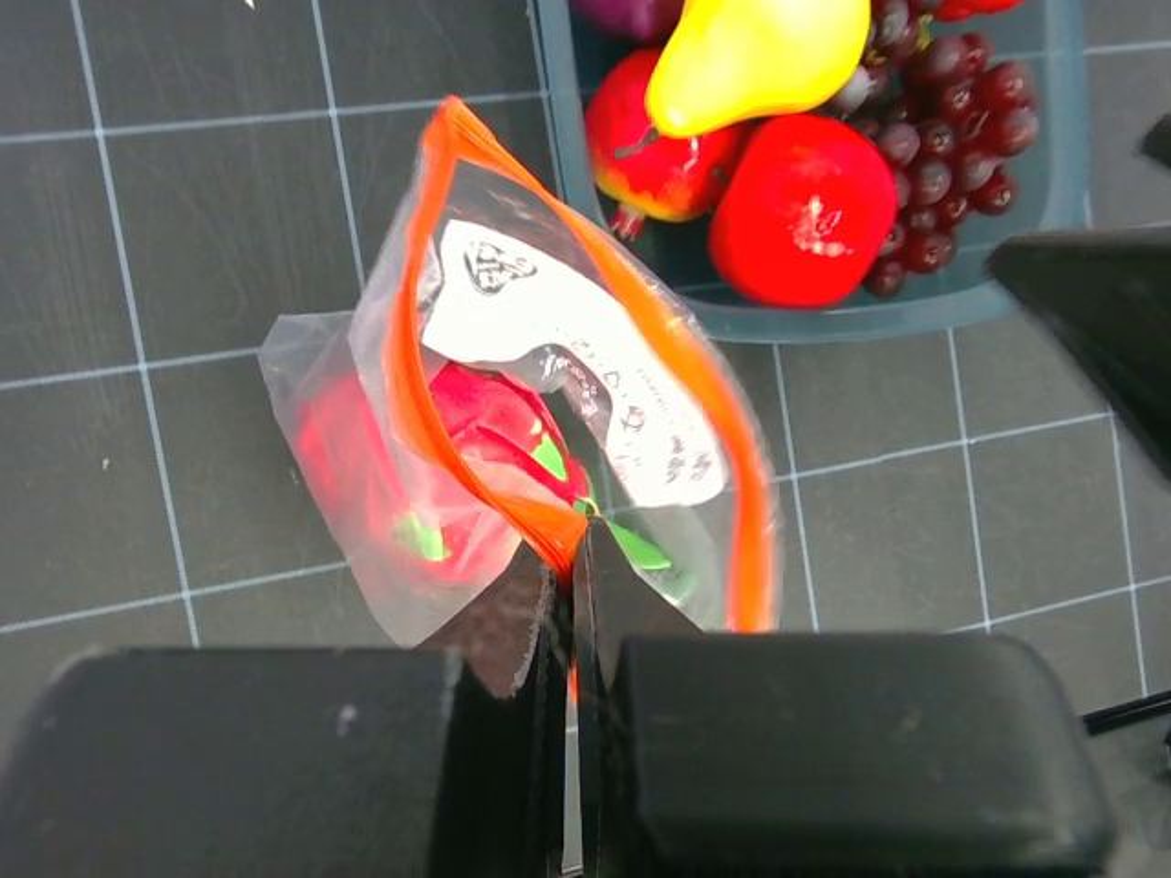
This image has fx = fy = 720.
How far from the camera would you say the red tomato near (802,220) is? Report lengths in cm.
Approximately 28 cm.
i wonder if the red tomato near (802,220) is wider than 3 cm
Yes
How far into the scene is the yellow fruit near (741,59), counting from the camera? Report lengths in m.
The camera is 0.26 m from the yellow fruit near (741,59).
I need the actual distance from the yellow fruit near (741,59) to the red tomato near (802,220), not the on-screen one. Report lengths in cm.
They're about 6 cm apart.
